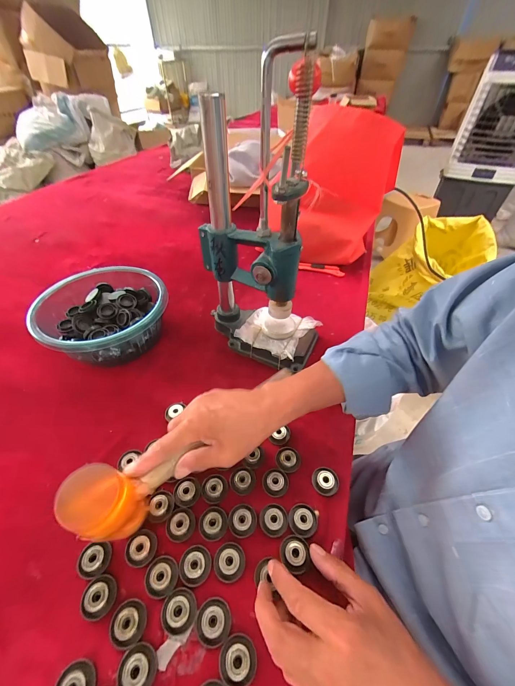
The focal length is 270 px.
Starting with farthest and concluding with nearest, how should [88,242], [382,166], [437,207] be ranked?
[437,207]
[88,242]
[382,166]

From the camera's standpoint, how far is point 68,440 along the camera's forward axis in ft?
1.28

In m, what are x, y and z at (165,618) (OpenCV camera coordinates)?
(-0.088, 0.264, 0.257)

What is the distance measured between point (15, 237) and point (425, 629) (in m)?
1.22

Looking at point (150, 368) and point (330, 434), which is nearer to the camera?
point (330, 434)

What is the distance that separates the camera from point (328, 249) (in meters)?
0.68

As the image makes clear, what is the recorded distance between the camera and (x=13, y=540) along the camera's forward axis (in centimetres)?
30.2

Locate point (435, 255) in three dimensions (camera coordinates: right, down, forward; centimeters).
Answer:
(79.9, -39.3, 120.7)

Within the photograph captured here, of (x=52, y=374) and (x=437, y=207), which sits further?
(x=437, y=207)

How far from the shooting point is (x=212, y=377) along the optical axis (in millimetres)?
486

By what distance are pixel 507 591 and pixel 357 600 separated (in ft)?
0.38

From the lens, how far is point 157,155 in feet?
5.51

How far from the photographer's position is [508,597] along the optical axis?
197mm

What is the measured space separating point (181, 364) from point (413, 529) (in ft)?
1.31

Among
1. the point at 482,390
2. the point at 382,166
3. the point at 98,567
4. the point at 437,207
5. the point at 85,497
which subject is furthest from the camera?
the point at 437,207

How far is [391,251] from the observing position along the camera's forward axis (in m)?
2.11

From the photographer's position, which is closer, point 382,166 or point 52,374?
point 52,374

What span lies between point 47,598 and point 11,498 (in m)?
0.13

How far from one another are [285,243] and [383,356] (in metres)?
0.19

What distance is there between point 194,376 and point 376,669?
0.39 m

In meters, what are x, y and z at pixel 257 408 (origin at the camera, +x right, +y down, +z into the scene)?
(0.000, 0.070, 0.286)

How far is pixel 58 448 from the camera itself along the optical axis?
1.252 ft

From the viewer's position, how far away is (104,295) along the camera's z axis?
52.5 centimetres
